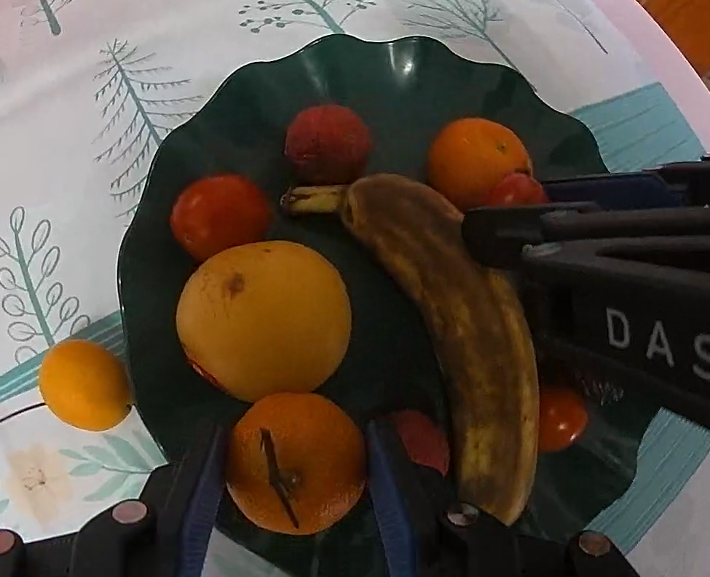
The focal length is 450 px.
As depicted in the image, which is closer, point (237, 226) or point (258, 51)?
point (237, 226)

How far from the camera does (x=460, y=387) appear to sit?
5.86 inches

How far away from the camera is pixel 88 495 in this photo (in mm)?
139

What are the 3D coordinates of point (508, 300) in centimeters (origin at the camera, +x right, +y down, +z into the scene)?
(5.3, 0.3, 14.8)

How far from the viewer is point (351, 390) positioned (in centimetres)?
16.5

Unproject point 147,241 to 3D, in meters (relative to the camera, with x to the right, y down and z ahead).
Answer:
(-0.073, -0.017, 0.146)

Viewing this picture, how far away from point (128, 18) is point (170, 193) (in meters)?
0.15

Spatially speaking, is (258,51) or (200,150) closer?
(200,150)

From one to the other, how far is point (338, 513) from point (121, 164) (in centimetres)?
17.0

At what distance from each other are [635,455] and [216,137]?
0.23m

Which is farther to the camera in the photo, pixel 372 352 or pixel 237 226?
pixel 372 352

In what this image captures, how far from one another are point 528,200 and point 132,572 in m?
0.16

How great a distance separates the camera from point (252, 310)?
0.389 ft

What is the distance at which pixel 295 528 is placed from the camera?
0.10 m

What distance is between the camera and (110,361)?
0.445 feet

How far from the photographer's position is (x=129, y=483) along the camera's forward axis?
14.5 centimetres

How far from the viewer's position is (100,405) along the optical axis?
129mm

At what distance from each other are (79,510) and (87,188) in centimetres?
14.0

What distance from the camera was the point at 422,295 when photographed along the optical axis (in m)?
0.15

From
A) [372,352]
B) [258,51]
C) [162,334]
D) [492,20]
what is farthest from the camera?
[492,20]

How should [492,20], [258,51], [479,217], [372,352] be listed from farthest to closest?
1. [492,20]
2. [258,51]
3. [372,352]
4. [479,217]

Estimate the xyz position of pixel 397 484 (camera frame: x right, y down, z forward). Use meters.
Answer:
(0.010, 0.040, 0.087)

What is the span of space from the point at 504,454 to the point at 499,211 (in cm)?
8.2
